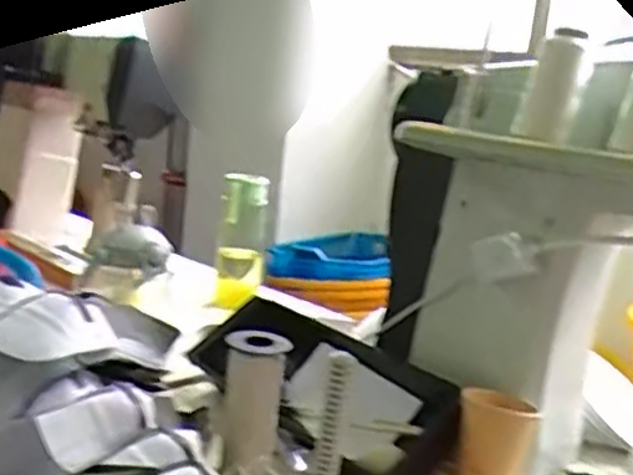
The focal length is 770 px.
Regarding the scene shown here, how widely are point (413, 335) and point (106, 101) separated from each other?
24.64 inches

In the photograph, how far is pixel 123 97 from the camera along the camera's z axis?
119.8 cm

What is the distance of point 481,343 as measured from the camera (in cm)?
77.6

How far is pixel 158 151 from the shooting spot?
72.39 inches

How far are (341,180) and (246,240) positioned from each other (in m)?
1.109

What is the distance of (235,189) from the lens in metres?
1.097

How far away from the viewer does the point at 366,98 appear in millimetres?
2024

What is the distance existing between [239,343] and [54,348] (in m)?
0.182

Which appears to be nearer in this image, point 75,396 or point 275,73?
point 75,396

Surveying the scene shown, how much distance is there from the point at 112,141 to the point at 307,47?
0.641 meters

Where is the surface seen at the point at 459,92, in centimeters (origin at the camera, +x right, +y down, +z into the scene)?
(13.4, -13.6, 72.6)

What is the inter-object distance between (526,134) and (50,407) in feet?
1.469

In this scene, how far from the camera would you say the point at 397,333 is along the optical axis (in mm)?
822

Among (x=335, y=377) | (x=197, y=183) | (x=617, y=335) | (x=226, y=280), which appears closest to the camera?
(x=335, y=377)

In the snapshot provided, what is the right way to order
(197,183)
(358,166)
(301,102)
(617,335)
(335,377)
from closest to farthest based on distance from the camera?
(335,377) < (617,335) < (301,102) < (197,183) < (358,166)

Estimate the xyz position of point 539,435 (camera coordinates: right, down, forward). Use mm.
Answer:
(209, 186, 729)

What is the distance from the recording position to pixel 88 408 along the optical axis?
0.534 metres

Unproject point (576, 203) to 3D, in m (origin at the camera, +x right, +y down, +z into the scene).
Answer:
(0.249, -0.033, 0.744)

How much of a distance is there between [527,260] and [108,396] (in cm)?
40.8

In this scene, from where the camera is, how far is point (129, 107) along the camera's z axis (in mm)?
1205

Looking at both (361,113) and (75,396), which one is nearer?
(75,396)

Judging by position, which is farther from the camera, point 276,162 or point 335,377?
point 276,162

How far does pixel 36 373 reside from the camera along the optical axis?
21.45 inches
